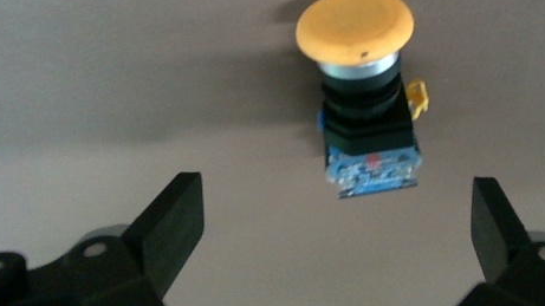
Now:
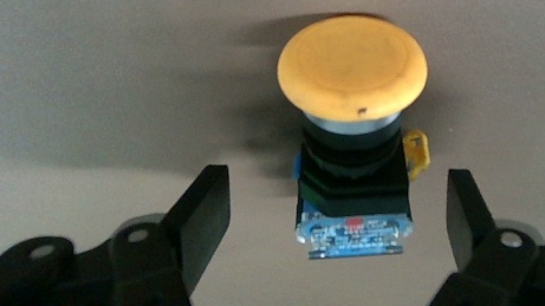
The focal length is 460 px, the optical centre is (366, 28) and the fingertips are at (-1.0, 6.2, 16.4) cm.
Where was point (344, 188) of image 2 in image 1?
[360, 128]
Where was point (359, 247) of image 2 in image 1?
[380, 183]
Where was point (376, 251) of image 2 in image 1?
[394, 185]
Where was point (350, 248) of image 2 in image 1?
[372, 184]
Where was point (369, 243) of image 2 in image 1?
[387, 178]
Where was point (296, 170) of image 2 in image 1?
[320, 122]
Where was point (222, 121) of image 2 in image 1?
[257, 90]
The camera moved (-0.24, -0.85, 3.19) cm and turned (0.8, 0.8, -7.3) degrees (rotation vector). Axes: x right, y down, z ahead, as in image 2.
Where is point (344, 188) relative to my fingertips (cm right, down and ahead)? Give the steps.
In image 1: (360, 128)
Lens distortion: small
Corrected for the turn = (360, 128) rotated by (-0.8, -0.8, 7.3) degrees = (340, 133)
Disparity in y = 133 − 188 = -55 px
Pixels from centre = 133 − 28 = 105 px
Depth = (focal length × move down − pixels from centre × move ahead) / disparity = (460 × (-0.85) − 105 × 3.19) / (-55) = (-391 − 334.95) / (-55) = -725.95 / (-55) = 13.2 cm
Right of the camera = (x − centre x) × depth / focal length = (344 − 366) × 13.2 / 460 = -0.6 cm
Down from the camera = (y − centre y) × depth / focal length = (188 − 28) × 13.2 / 460 = 4.6 cm
Offset = (right, down, depth) − fingertips = (-0.6, 4.6, 13.2) − (-1.0, 6.2, 16.4) = (0.4, -1.6, -3.2) cm
Would closing now pinch that exact spot? no
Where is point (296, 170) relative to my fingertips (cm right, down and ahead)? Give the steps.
In image 1: (320, 122)
Lens distortion: small
Corrected for the turn = (320, 122) rotated by (-0.8, -0.8, 7.3) degrees = (301, 122)
Disparity in y = 122 − 170 = -48 px
Pixels from centre = 122 − 28 = 94 px
Depth = (focal length × move down − pixels from centre × move ahead) / disparity = (460 × (-0.85) − 94 × 3.19) / (-48) = (-391 − 299.86) / (-48) = -690.86 / (-48) = 14.4 cm
Right of the camera = (x − centre x) × depth / focal length = (296 − 366) × 14.4 / 460 = -2.2 cm
Down from the camera = (y − centre y) × depth / focal length = (170 − 28) × 14.4 / 460 = 4.4 cm
Offset = (right, down, depth) − fingertips = (-2.2, 4.4, 14.4) − (-1.0, 6.2, 16.4) = (-1.2, -1.8, -2.0) cm
Would closing now pinch that exact spot? no
